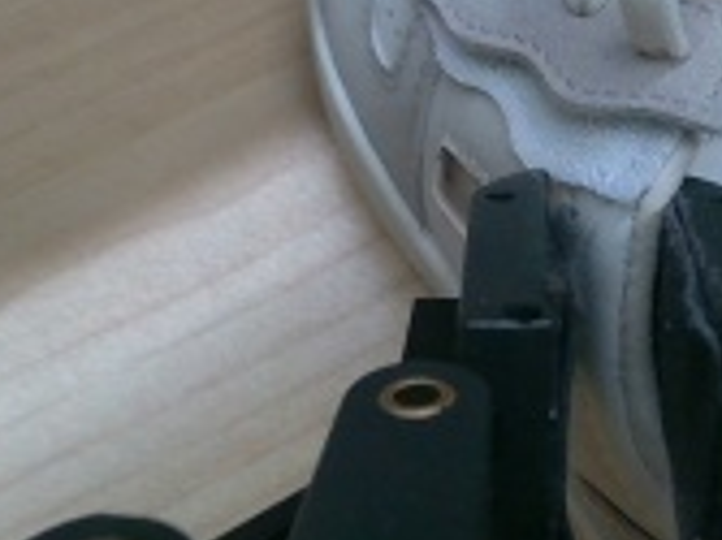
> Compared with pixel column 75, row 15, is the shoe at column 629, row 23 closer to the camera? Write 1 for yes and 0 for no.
1
